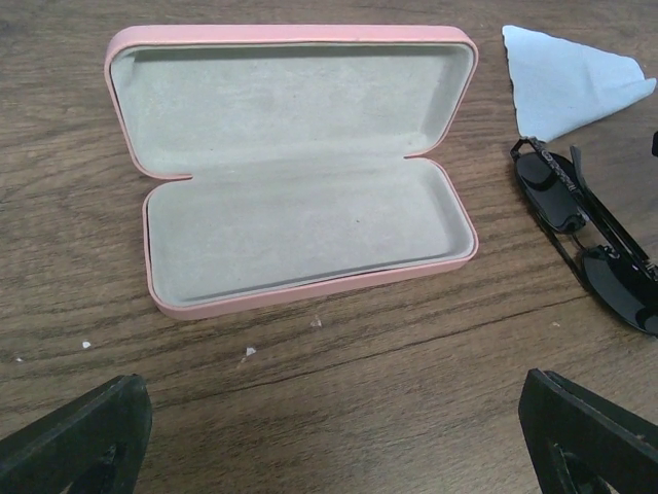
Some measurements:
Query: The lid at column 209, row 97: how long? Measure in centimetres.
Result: 16.3 centimetres
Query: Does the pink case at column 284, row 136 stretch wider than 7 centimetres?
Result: yes
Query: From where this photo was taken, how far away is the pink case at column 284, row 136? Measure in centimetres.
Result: 21.2 centimetres
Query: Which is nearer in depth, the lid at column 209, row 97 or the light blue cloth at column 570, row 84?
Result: the lid
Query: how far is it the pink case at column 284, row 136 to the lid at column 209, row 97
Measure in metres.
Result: 0.045 metres
